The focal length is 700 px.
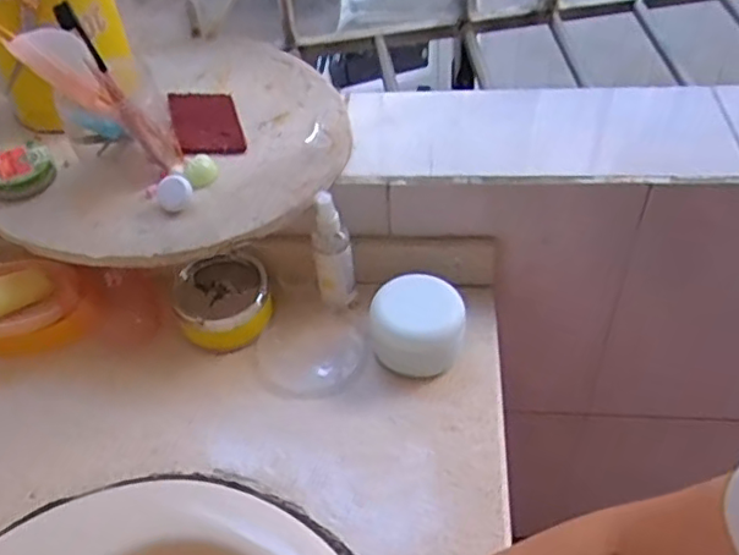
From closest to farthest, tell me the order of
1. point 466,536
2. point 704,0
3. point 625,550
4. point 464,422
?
point 625,550, point 466,536, point 464,422, point 704,0

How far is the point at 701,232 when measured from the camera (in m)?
0.737

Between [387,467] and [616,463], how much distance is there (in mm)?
502

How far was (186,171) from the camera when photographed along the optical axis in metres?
0.683

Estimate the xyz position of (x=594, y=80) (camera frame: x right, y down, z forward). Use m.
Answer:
(0.354, -0.313, 1.120)

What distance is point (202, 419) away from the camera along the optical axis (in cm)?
66.8

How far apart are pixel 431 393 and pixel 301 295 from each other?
18.1cm

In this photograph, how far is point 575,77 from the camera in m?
1.093

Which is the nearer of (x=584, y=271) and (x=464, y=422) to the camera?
(x=464, y=422)

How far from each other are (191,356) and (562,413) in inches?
20.31

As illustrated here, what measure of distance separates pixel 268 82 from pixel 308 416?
0.397 m

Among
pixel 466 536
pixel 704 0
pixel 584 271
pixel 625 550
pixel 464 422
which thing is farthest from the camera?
pixel 704 0

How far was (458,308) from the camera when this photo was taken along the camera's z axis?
0.680m

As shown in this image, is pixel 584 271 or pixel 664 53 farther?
pixel 664 53

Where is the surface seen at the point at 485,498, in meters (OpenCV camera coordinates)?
(0.097, 0.187, 0.610)

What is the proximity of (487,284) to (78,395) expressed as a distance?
0.437 m

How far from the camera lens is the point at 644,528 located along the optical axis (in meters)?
0.360

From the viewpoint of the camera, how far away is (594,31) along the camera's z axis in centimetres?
100.2

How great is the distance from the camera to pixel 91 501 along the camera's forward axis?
0.624m

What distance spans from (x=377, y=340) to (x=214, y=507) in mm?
213

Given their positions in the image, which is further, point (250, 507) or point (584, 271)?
point (584, 271)

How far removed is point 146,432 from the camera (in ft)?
2.168

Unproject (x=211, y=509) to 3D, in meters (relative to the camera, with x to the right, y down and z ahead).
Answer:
(-0.142, 0.207, 0.630)
